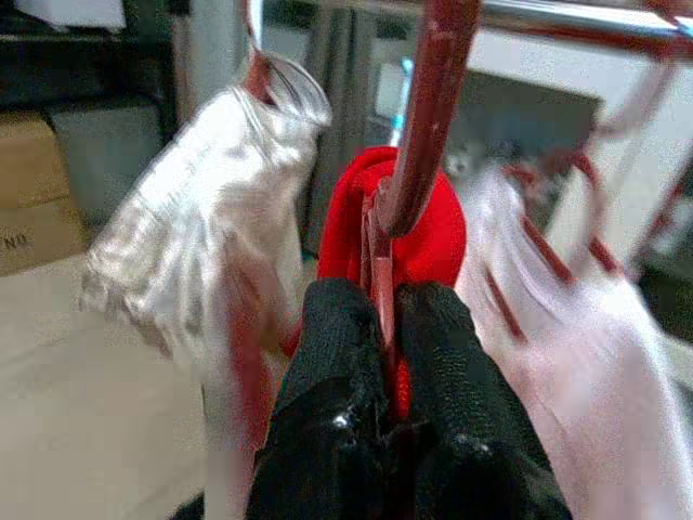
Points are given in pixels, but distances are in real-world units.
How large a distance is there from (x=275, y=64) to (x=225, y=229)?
0.671 feet

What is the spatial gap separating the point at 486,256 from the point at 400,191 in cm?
26.0

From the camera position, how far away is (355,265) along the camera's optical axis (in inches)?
5.27

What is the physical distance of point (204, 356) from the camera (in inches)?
13.39

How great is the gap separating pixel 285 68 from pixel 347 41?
2.431 feet

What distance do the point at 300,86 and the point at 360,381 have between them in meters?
0.424

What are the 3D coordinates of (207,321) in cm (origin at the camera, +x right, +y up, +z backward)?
(-10.0, -4.8, -32.6)

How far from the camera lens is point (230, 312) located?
332mm

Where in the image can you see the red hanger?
[428,119]

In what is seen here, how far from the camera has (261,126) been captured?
0.353 meters

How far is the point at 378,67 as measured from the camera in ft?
3.633

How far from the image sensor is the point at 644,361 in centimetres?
17.6

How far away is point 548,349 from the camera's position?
0.748 feet

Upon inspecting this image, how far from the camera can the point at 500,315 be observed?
11.04 inches

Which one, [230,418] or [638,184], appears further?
[638,184]

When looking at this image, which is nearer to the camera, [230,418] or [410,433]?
[410,433]

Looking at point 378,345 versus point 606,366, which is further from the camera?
point 606,366

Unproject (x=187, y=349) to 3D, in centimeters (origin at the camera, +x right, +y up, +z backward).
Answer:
(-14.7, -8.8, -41.7)
